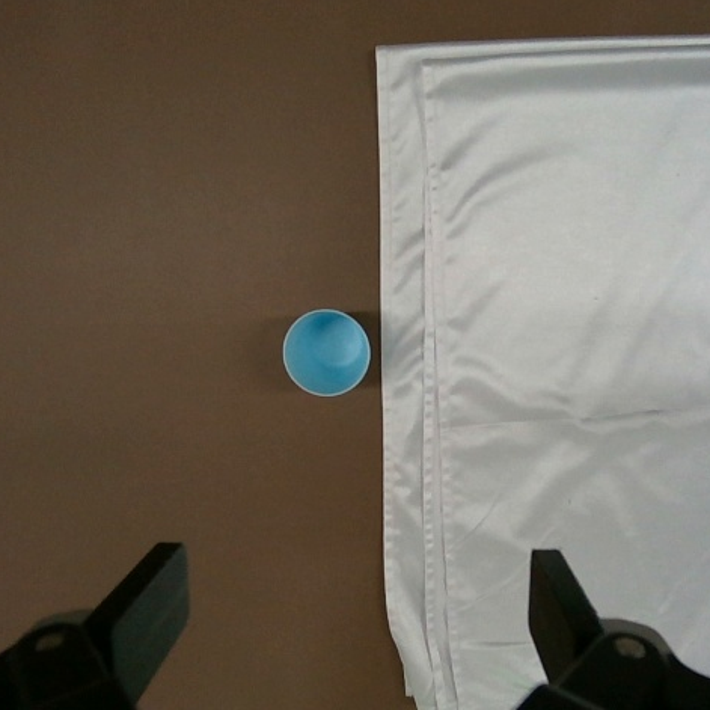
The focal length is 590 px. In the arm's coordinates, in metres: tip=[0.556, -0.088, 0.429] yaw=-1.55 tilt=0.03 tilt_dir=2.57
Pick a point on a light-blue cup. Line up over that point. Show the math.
Light-blue cup: at (326, 348)
Going straight down, the gripper lands at: (393, 368)
Gap right in the picture ~ -0.068 m
Gap up in the picture ~ 0.021 m
Picture right, in the arm's axes = (cos(yaw), sin(yaw)) = (cos(-1.55), sin(-1.55)) = (0.021, -1.000)
Picture up, in the arm's axes = (-sin(yaw), cos(yaw)) = (1.000, 0.021)
Move = gap right * picture right + gap up * picture up = -0.068 * (0.021, -1.000) + 0.021 * (1.000, 0.021) = (0.020, 0.068) m
Target = tip + move = (0.556, -0.088) + (0.020, 0.068) = (0.576, -0.020) m
Distance to move = sqrt(0.020**2 + 0.068**2) = 0.071 m
Lined up already (within 0.02 m)? 0.071 >= 0.02, so no
